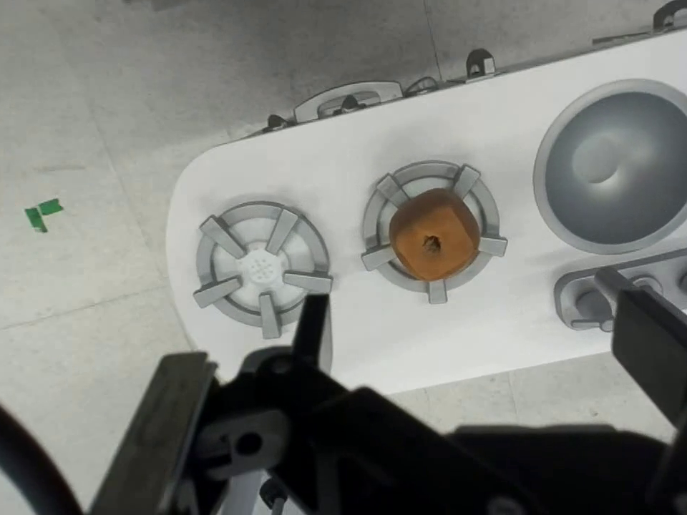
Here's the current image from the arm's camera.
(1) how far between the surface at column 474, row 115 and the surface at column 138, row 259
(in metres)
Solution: 0.810 metres.
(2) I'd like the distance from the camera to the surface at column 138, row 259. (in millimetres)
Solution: 1078 millimetres.
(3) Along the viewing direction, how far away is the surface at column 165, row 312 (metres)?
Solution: 1.112 metres.
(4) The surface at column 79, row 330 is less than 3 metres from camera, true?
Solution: Yes.
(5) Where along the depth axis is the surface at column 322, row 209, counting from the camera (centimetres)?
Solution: 51.7 centimetres.
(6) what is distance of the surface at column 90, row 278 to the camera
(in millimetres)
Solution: 1098 millimetres.
